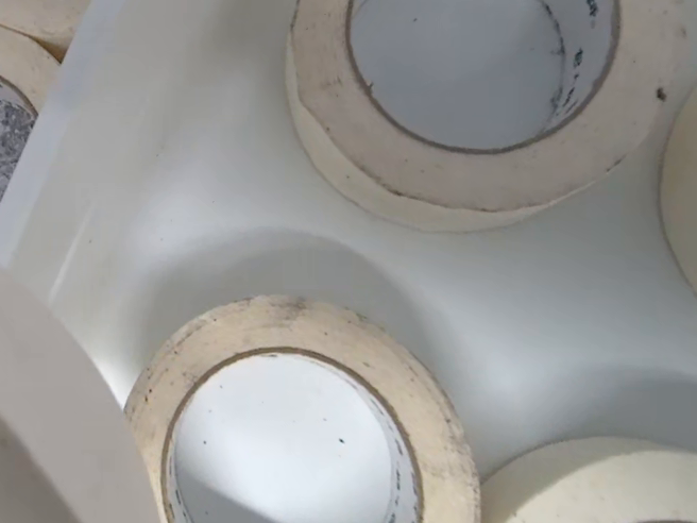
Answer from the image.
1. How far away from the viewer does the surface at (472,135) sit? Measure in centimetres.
Around 30.0 cm
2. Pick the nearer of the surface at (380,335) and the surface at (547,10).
The surface at (380,335)
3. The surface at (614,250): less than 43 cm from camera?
Yep
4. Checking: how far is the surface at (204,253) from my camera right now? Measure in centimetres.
Around 27.7 cm
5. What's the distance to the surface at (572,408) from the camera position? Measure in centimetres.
Around 29.1 cm
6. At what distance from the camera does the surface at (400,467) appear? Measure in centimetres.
Around 26.6 cm
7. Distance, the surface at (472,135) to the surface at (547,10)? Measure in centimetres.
Around 5.2 cm
